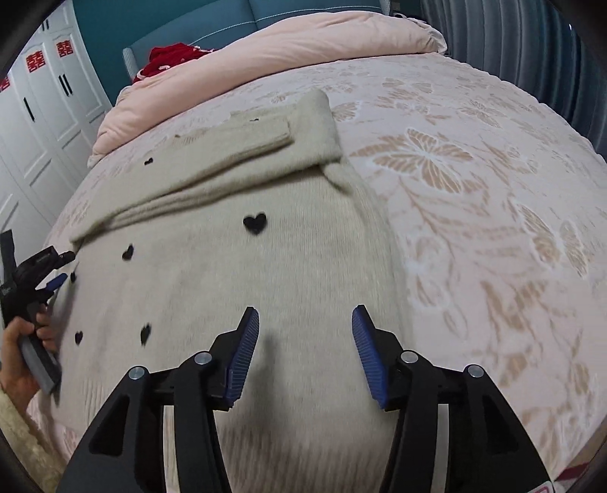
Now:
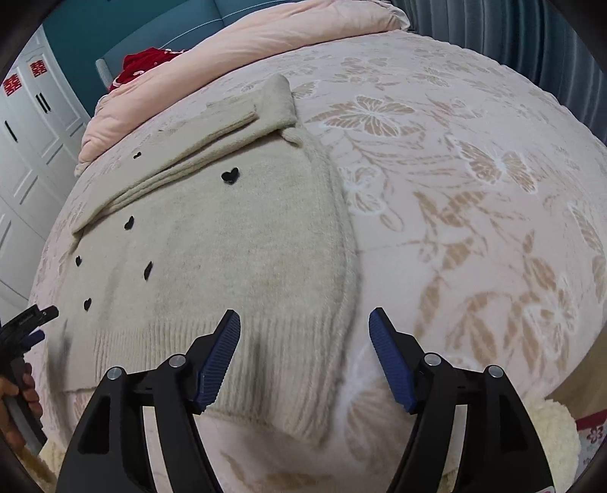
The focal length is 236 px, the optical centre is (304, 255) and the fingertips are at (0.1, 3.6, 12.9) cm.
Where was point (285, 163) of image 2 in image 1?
[329, 217]
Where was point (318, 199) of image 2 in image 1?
[376, 288]
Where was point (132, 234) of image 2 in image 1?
[131, 270]
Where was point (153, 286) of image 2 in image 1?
[152, 356]
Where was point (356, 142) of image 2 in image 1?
[415, 196]
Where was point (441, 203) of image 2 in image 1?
[507, 298]
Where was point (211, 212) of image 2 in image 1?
[227, 272]
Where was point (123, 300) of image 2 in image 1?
[116, 356]
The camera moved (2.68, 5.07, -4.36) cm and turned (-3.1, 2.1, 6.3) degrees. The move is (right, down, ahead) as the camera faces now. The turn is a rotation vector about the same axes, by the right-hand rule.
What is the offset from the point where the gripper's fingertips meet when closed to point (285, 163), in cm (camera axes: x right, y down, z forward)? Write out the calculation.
Match in image 1: (329, 217)
Lens distortion: too large to triangulate
Depth by eye: about 21.2 cm
Right of the camera: about -1.8 cm
Down from the camera: about -8.8 cm
From the fingertips = (right, down, depth) - fingertips = (-1.8, -8.8, 21.2) - (0.1, 3.6, 12.9) = (-1.9, -12.4, 8.3) cm
Between the fingers? no
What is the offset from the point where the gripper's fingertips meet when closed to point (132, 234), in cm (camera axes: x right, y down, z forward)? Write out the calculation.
Match in image 1: (131, 270)
Lens distortion: too large to triangulate
Depth by eye: about 23.2 cm
Right of the camera: about -21.0 cm
Down from the camera: about -2.6 cm
From the fingertips = (right, down, depth) - fingertips = (-21.0, -2.6, 23.2) - (0.1, 3.6, 12.9) = (-21.1, -6.2, 10.3) cm
Between the fingers? no
